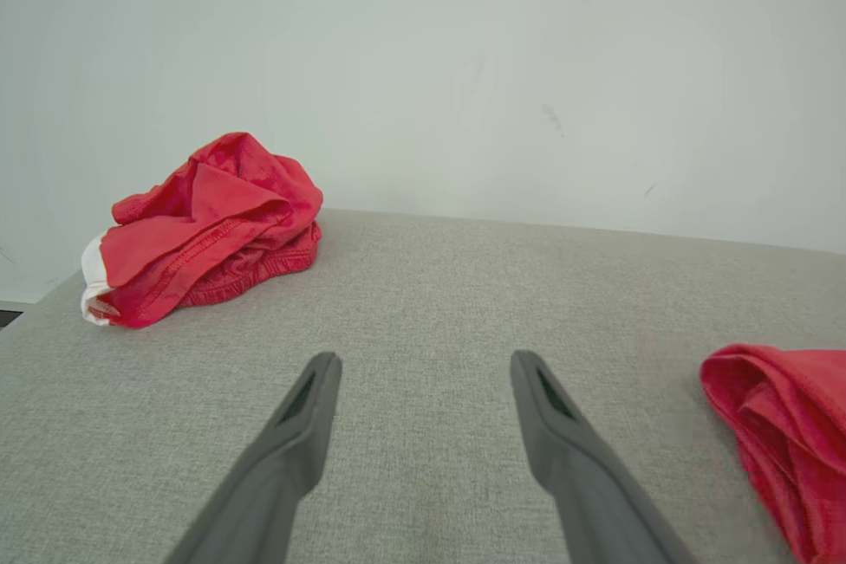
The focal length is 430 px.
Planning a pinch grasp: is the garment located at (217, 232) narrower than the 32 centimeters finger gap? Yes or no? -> Yes
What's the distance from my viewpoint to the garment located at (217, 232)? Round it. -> 27 centimeters
